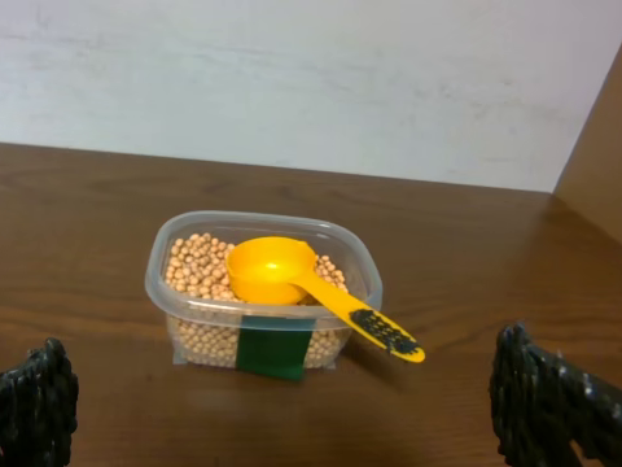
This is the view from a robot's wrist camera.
Q: Along the approach axis only, how far from the fingertips to the yellow scoop located at 271,263?
A. 0.11 m B. 0.20 m
A: B. 0.20 m
Q: Would the tool's pointing direction hit within 0.05 m of the yellow scoop located at 271,263?
A. Yes B. No
A: B. No
